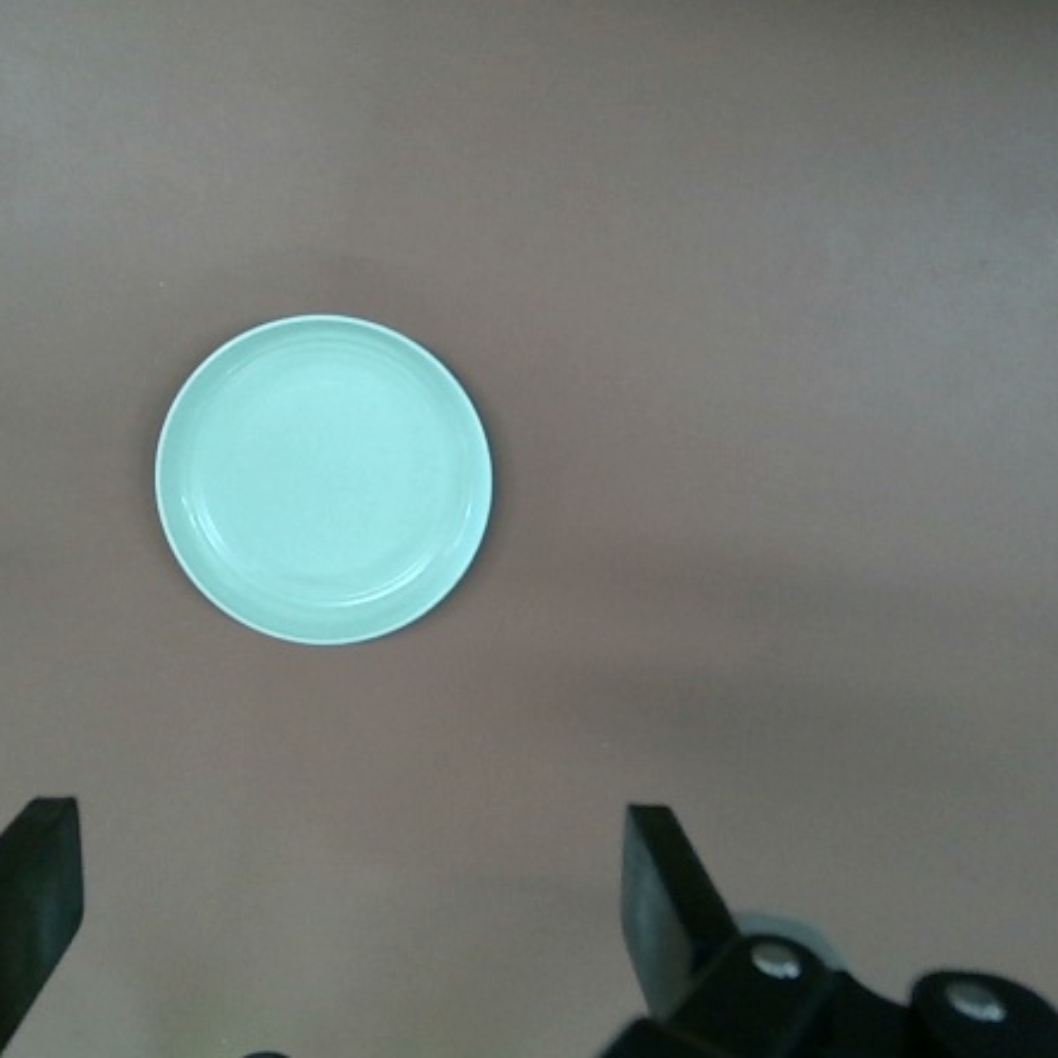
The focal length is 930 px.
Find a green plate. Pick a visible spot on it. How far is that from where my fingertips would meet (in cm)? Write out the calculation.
Where the fingertips would meet: pixel (360, 825), depth ≈ 16.4 cm
Green plate: pixel (323, 459), depth ≈ 56.6 cm
Forward = object depth - fingertip depth = 56.6 - 16.4 = 40.2 cm
Right of the fingertips ≈ -4.9 cm
Down from the fingertips ≈ -7.7 cm
Total distance = sqrt(forward^2 + right^2 + down^2) = sqrt(40.2^2 + (-4.9)^2 + (-7.7)^2) = 41.2 cm
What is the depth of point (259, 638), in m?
0.594
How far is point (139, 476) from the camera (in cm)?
57.5
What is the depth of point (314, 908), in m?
0.631
